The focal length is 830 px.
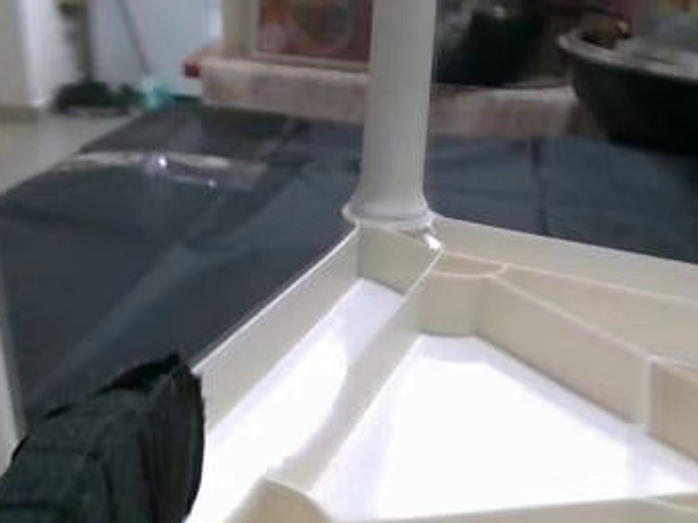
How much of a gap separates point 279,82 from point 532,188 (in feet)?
1.82

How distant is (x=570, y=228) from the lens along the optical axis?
0.58 metres

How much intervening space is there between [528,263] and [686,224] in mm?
222

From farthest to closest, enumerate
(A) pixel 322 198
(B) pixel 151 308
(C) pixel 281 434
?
(A) pixel 322 198
(B) pixel 151 308
(C) pixel 281 434

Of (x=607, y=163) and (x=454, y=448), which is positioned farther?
(x=607, y=163)

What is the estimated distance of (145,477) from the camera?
84mm

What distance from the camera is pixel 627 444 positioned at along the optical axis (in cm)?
32.3

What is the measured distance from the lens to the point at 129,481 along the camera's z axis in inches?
3.14

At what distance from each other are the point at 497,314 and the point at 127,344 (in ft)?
0.59

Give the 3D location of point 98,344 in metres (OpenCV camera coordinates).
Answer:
(-0.116, 0.039, 0.390)

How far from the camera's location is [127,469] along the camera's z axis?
80 millimetres

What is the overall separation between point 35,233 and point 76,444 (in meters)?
0.47

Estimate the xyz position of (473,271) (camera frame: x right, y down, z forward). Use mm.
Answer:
(68, 6, 443)

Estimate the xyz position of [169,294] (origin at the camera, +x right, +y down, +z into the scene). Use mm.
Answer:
(-95, 18, 447)

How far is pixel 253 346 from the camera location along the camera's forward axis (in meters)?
0.33

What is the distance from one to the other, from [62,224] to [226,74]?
0.65 metres

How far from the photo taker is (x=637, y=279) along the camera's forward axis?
436 mm

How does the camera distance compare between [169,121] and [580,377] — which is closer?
[580,377]

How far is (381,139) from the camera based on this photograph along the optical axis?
47.3 cm

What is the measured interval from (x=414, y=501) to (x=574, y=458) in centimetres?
7.3

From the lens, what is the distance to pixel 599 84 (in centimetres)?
87.2

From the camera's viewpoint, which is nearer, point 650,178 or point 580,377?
point 580,377

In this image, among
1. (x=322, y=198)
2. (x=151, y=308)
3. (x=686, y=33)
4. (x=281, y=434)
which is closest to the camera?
(x=281, y=434)
